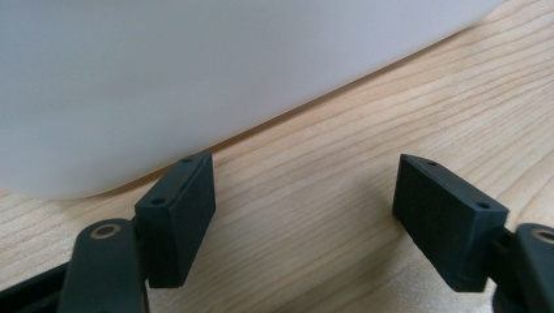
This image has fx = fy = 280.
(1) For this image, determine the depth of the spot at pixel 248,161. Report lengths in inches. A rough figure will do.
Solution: About 5 in
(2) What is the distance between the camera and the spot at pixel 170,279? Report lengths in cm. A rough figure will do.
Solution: About 7 cm
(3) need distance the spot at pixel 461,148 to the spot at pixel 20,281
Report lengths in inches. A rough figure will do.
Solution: About 7 in
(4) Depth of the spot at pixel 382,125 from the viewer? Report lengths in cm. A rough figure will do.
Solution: About 13 cm
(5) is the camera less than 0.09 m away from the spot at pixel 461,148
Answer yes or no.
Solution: No
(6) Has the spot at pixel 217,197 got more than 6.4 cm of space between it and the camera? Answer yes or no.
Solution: Yes
